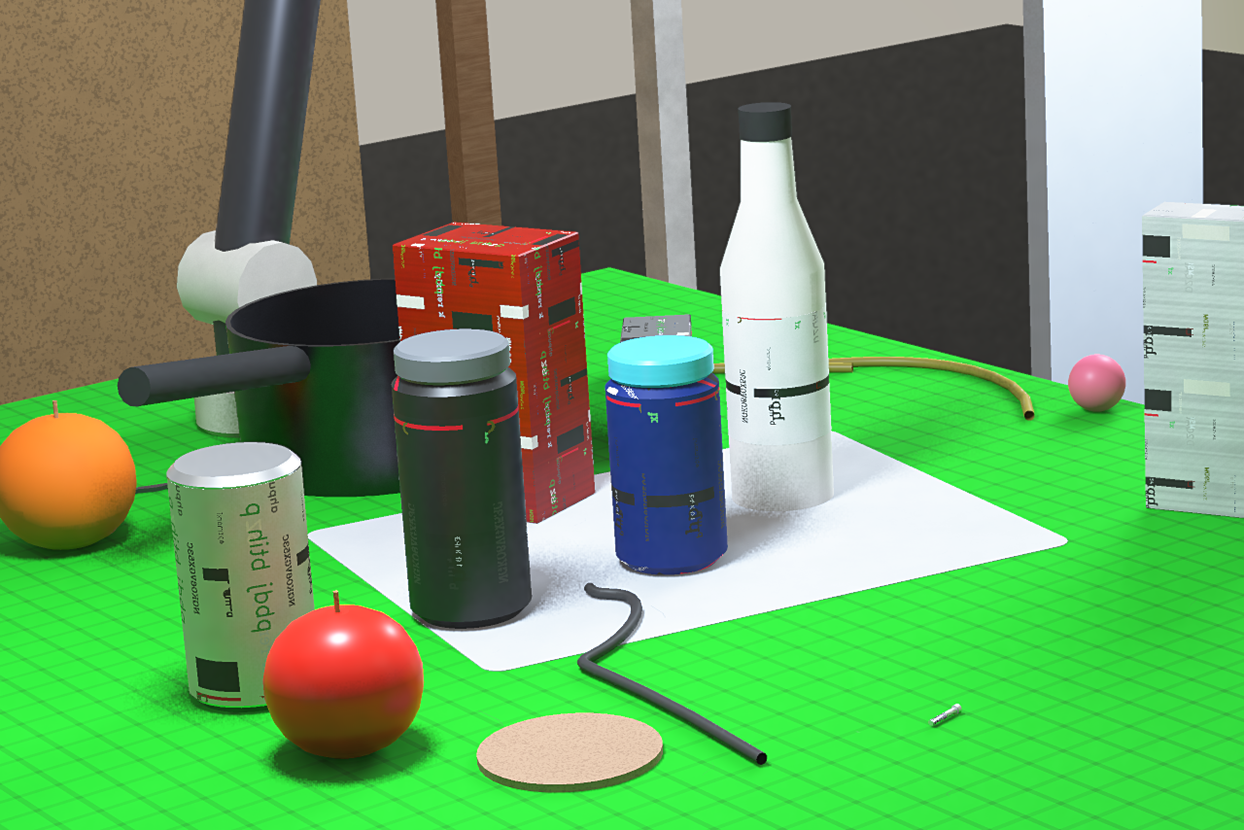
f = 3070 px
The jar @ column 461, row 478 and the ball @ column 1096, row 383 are 0.50 m apart.
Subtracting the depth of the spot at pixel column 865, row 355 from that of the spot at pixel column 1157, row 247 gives -0.40 m.
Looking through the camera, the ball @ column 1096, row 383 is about 1.91 m away.
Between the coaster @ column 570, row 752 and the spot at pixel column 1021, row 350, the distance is 3.52 m.
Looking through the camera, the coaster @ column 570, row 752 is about 1.43 m away.
